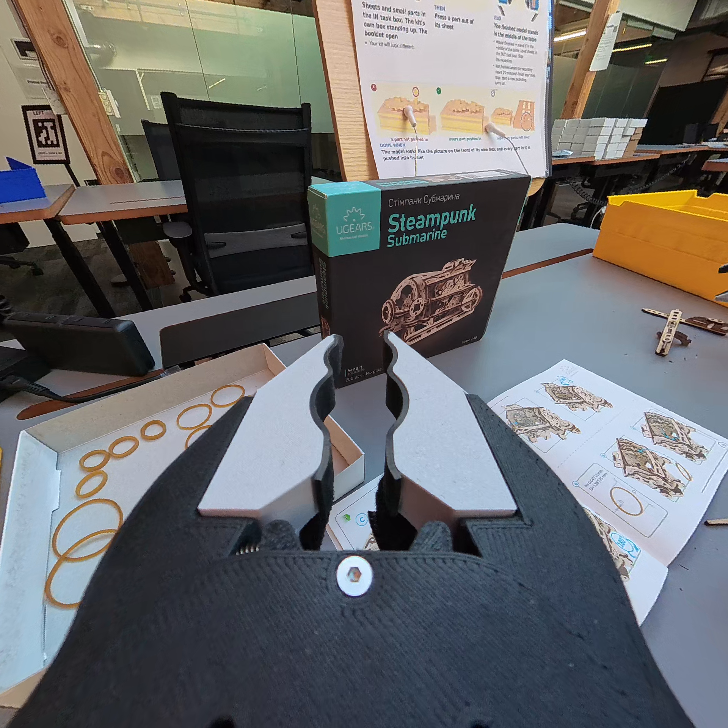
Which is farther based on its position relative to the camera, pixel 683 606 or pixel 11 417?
pixel 11 417

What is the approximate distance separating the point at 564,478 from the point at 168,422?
320mm

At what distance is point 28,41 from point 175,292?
8.651ft

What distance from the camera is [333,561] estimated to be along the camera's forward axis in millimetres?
52

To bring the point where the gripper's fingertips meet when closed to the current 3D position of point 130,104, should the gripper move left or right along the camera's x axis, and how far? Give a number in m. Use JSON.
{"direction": "left", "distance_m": 2.153}

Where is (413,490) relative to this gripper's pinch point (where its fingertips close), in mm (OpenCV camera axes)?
(12, 43, -84)

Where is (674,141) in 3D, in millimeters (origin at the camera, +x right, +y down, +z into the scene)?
(4509, -3231, 4438)

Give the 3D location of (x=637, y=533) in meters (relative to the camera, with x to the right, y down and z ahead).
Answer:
(0.171, 0.106, 0.191)

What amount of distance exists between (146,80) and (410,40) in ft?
12.742

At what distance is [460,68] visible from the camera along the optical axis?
0.359 metres

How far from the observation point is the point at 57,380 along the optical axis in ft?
1.035

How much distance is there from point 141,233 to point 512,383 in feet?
5.117

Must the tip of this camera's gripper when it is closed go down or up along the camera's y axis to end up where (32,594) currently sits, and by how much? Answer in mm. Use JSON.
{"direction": "down", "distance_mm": 136}

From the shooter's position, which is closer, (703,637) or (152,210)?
(703,637)

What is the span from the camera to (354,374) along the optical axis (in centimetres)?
30.1

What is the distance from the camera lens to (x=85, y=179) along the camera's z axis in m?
2.806

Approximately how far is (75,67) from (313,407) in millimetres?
2669

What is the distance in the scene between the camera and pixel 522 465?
0.239 ft

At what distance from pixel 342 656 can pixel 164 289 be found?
2.673 meters

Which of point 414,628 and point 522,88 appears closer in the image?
point 414,628

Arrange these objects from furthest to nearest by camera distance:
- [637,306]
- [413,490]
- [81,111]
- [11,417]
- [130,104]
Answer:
[130,104] → [81,111] → [637,306] → [11,417] → [413,490]

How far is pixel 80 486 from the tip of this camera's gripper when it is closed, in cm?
23.6

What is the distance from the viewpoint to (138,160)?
305.1cm

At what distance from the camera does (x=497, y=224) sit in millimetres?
272

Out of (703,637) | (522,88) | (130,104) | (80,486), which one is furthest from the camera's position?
(130,104)

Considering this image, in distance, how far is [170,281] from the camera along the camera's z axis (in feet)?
7.452

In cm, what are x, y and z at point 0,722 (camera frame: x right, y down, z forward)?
(-15.9, 15.6, 13.3)
